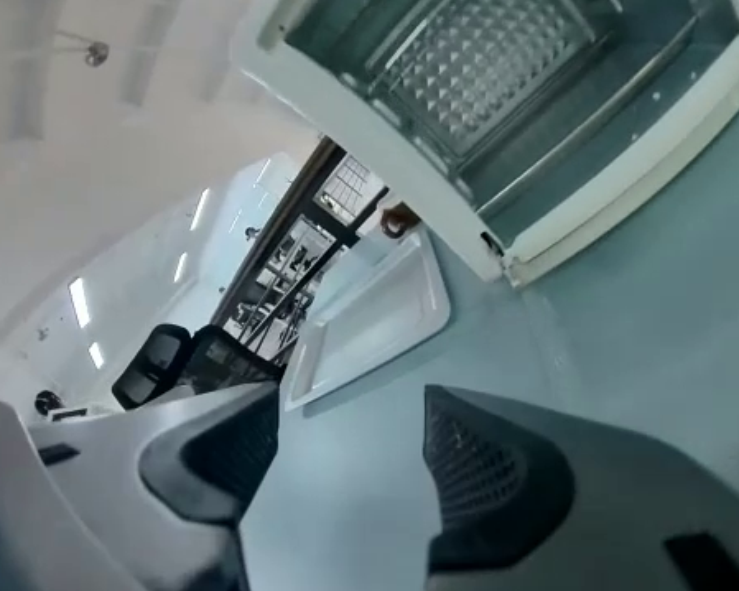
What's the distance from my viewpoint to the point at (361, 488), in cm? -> 20.3 cm
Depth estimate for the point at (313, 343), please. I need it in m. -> 0.484 m
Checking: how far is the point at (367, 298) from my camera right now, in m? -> 0.426 m
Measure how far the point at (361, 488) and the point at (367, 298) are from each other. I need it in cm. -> 28.1 cm
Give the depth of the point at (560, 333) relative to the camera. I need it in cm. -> 14.8 cm
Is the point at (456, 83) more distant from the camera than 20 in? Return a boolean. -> False
